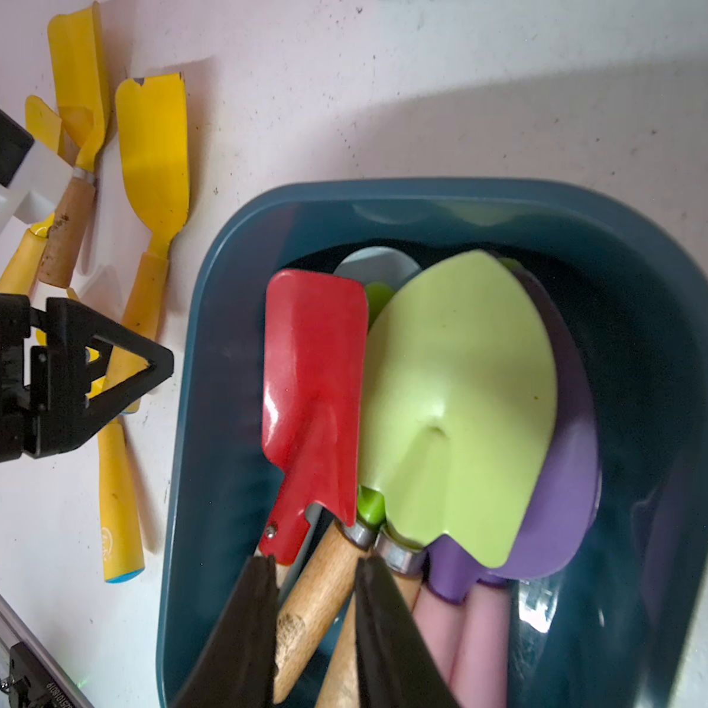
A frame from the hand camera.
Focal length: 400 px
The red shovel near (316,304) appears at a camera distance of 6.2 inches.
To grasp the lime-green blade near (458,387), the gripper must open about 2.6 inches.
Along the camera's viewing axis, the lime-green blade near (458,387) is 5.3 inches out.
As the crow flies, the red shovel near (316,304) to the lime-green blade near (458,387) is 2.4 inches.
